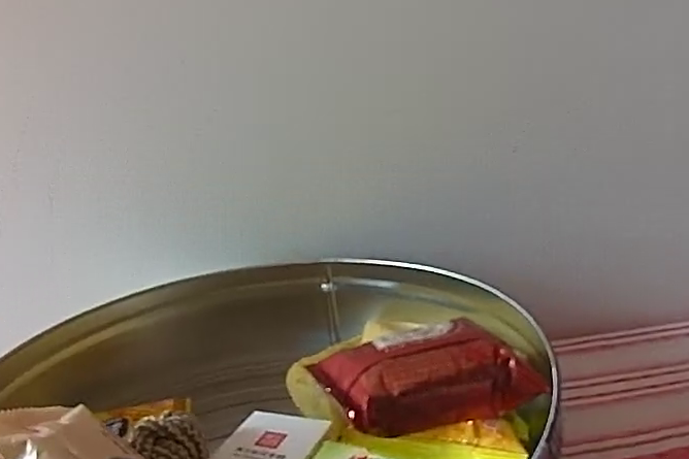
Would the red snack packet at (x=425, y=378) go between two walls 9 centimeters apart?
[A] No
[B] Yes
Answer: B
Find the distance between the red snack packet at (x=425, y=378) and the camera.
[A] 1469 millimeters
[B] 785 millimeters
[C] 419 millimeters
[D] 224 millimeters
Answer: D
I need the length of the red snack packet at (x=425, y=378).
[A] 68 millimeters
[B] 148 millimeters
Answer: A
